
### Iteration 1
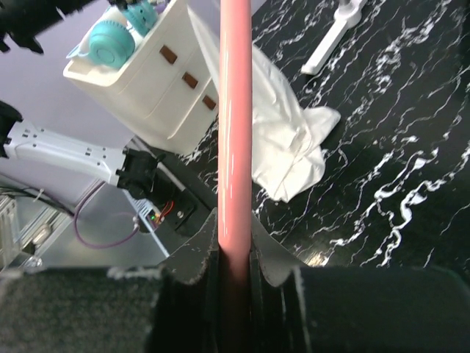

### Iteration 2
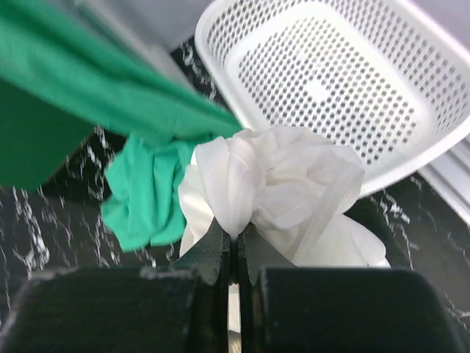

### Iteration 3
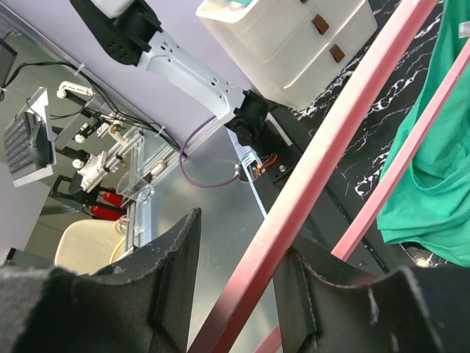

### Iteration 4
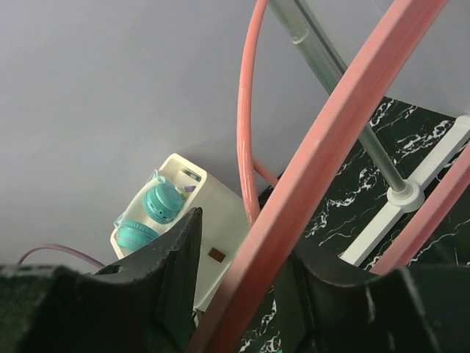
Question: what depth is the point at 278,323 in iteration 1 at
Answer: Approx. 5.5cm

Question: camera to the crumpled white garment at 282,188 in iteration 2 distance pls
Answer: Approx. 13.2cm

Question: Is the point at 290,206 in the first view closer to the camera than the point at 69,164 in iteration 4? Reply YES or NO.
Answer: YES

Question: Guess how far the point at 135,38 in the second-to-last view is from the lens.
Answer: Approx. 45.4cm

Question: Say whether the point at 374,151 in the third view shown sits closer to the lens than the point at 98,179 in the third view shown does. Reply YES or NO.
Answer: YES

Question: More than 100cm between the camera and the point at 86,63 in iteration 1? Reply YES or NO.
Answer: NO

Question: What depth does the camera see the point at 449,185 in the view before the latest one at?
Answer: Approx. 35.9cm

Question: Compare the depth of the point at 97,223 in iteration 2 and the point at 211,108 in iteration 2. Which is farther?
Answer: The point at 97,223 in iteration 2

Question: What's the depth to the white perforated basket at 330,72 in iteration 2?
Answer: Approx. 43.0cm

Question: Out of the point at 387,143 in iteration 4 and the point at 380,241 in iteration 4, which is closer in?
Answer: The point at 380,241 in iteration 4

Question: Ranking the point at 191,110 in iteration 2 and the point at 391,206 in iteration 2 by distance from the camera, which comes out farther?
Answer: The point at 391,206 in iteration 2

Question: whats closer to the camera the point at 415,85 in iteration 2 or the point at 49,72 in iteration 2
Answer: The point at 49,72 in iteration 2

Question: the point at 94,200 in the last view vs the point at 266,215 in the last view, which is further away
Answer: The point at 94,200 in the last view

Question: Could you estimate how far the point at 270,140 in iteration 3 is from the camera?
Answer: Approx. 61.3cm

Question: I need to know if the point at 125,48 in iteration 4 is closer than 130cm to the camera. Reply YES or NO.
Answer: YES

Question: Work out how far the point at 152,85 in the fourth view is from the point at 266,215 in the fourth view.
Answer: Approx. 64.9cm

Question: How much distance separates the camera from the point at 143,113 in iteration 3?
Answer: Approx. 84.0cm

